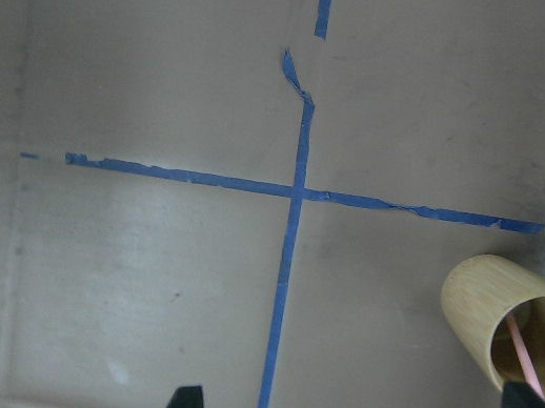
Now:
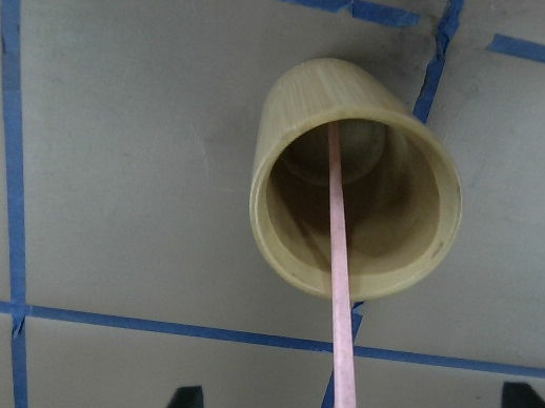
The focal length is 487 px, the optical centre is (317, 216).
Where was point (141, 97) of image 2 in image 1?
[363, 284]
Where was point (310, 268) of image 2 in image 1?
hidden
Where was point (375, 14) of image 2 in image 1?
[514, 226]
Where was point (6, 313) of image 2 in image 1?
out of view
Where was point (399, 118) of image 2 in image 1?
out of view
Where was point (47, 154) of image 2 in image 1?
[298, 323]
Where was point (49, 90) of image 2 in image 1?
[306, 282]
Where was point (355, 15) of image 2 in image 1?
[502, 227]
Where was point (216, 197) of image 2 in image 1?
[408, 351]
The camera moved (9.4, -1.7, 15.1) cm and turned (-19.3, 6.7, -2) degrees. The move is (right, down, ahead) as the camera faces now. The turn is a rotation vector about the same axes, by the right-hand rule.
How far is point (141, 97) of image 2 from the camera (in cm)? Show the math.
In image 1: (363, 284)
Lens distortion: small
Without the rotation = (363, 284) rotated by (19.3, -6.7, 2) degrees = (306, 119)
Disparity in x = 306 - 141 = 165 px
Pixels from centre = 306 - 317 = -11 px
Depth = (focal length * move right - pixels from centre * move ahead) / disparity = (487 * 9.4 - (-11) * 15.1) / 165 = (4577.8 - (-166.1)) / 165 = 4743.9 / 165 = 28.8 cm
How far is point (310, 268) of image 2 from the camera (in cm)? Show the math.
In image 1: hidden, so can't triangulate
Estimated depth ≈ 20.6 cm
